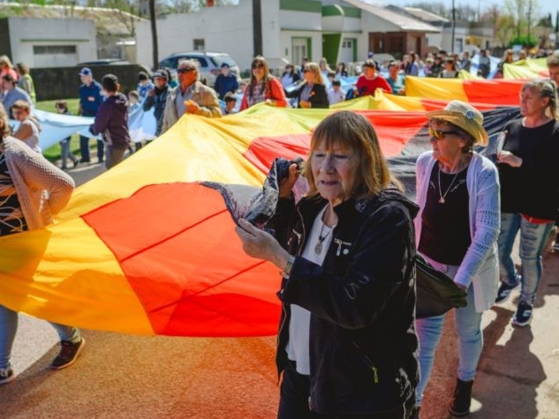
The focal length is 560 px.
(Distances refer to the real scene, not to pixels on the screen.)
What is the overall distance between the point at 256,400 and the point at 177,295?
99 cm

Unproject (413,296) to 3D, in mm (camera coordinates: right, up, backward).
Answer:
(515, -336, -2196)

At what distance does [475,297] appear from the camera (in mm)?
3401

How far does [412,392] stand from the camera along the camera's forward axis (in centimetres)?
226

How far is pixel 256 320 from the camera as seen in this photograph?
3423 millimetres

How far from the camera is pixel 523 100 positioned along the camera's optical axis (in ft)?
14.8

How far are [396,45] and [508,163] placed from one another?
4698cm

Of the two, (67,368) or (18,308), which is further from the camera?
(67,368)

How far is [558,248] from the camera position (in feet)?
21.8

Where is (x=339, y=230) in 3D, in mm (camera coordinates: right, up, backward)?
(220, -77, -2080)

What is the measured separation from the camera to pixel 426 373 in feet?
11.4

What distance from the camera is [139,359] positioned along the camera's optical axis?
4.37 metres

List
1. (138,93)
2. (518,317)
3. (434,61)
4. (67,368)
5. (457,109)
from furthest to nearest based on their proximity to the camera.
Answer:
1. (434,61)
2. (138,93)
3. (518,317)
4. (67,368)
5. (457,109)

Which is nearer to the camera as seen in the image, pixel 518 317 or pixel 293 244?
pixel 293 244

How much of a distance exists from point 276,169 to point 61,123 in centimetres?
888

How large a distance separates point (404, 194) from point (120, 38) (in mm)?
50567

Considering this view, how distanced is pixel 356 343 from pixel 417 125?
154 inches

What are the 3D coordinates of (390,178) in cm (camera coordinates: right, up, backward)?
(42, 12, -216)

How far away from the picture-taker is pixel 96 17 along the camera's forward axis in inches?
1928

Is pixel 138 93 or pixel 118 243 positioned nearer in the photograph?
pixel 118 243

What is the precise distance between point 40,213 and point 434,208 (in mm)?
2549

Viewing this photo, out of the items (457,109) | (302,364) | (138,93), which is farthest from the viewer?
(138,93)

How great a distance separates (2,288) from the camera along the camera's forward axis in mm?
3451
